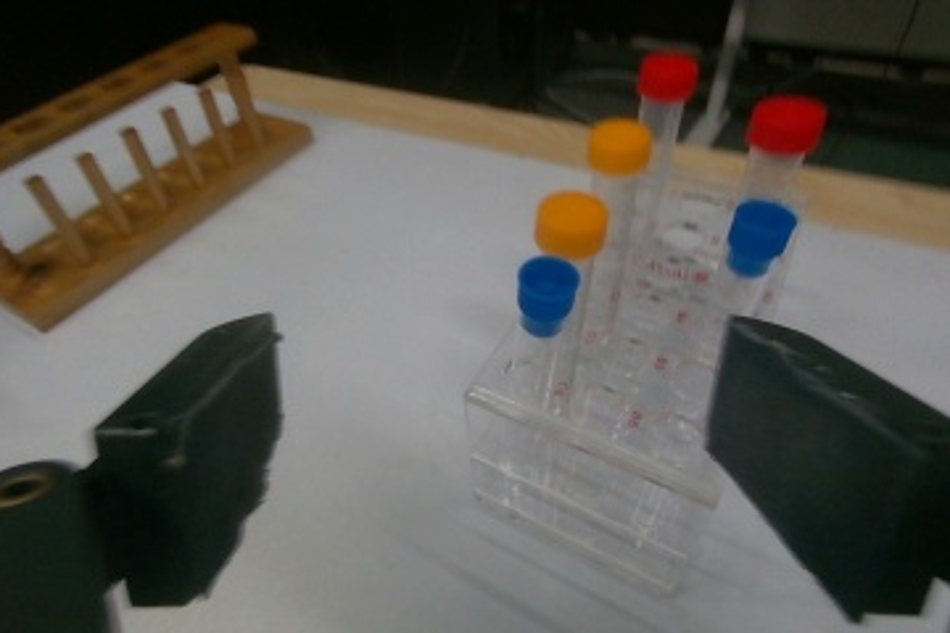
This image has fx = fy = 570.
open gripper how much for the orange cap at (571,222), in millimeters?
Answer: 20 mm
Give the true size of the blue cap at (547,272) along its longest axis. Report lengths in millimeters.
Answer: 23 mm
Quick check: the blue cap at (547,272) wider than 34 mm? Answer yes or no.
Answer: no
